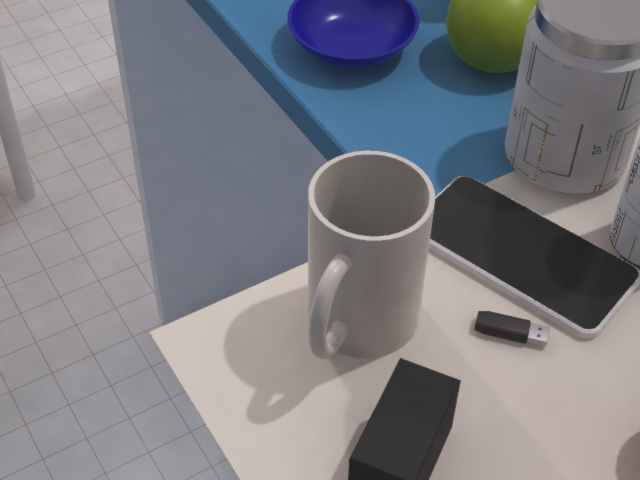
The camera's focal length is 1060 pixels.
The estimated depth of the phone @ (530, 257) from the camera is 26.7 inches.
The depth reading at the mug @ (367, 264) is 22.5 inches.
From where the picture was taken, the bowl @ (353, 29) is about 33.4 inches away.
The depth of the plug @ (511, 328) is 25.1 inches.
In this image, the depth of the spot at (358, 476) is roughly 21.3 inches.
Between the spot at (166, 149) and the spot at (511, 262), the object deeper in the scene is the spot at (166, 149).
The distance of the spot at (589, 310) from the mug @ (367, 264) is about 6.4 inches.
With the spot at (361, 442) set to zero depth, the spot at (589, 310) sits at 4.4 inches.
